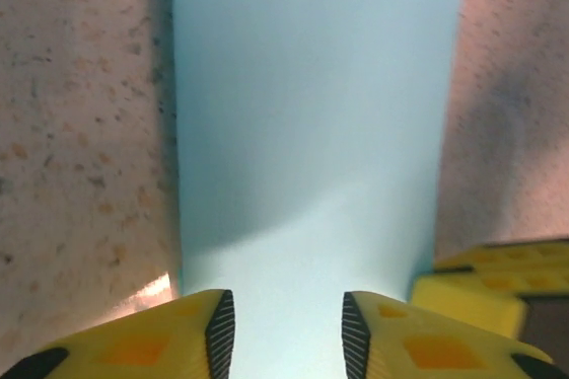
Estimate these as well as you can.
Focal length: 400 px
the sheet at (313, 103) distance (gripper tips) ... 5.6 cm
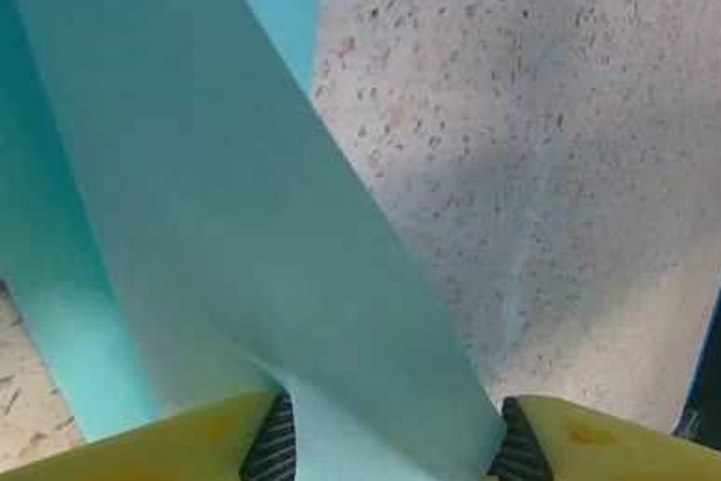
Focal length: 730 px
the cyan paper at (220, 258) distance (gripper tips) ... 3.1 cm
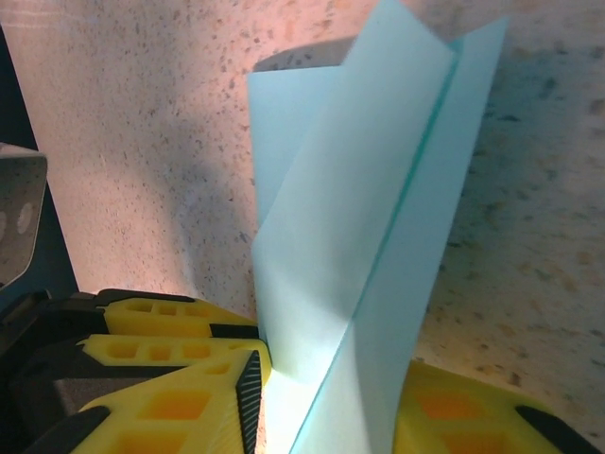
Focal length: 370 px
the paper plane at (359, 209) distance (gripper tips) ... 4.2 cm
